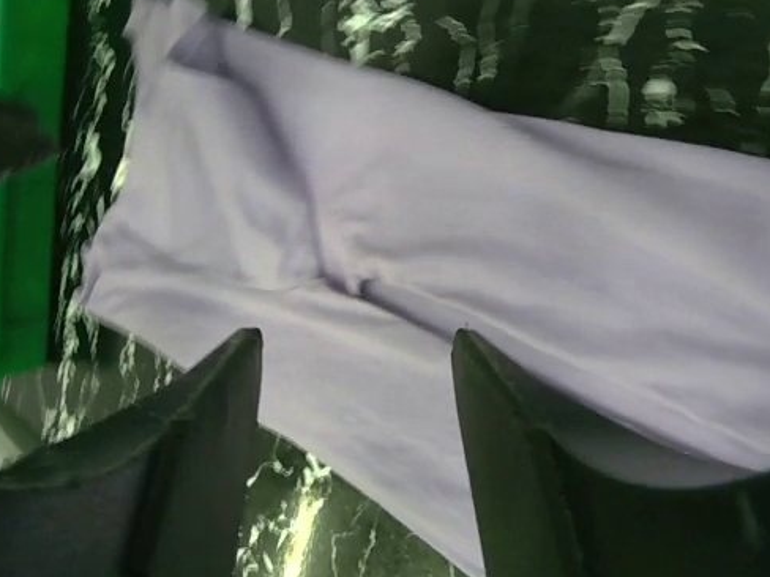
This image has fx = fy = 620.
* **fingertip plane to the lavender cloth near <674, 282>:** 0.073 m
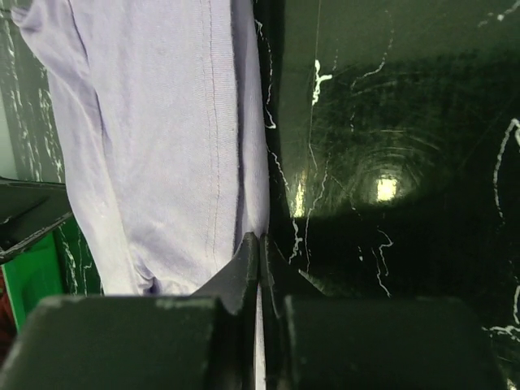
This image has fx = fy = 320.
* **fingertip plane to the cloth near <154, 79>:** 0.082 m
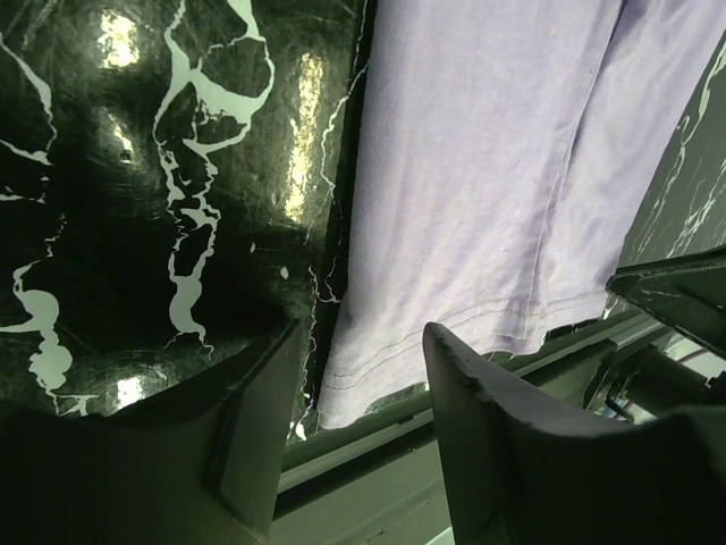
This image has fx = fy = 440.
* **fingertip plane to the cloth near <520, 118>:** 0.077 m
